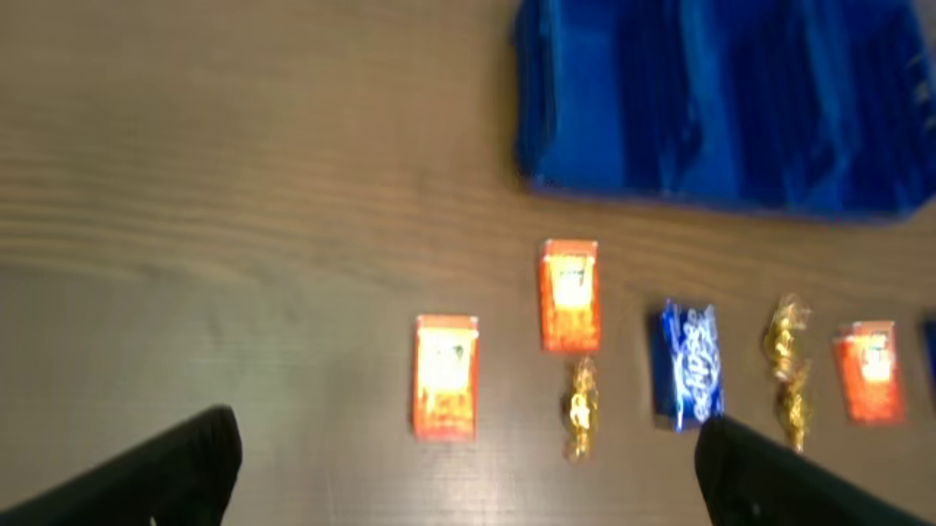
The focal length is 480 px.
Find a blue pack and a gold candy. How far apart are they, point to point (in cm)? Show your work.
Blue pack: at (688, 360), depth ≈ 31.0 cm
Gold candy: at (582, 399), depth ≈ 30.9 cm
Offset in the image plane ≈ 7.4 cm
Depth offset = 31.0 - 30.9 = 0.1 cm
Distance = √(offset in the image plane² + depth offset²) = √(7.4² + 0.1²) = 7.4 cm
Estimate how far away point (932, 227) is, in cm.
41.6
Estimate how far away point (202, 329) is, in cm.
27.7
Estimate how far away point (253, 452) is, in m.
0.266
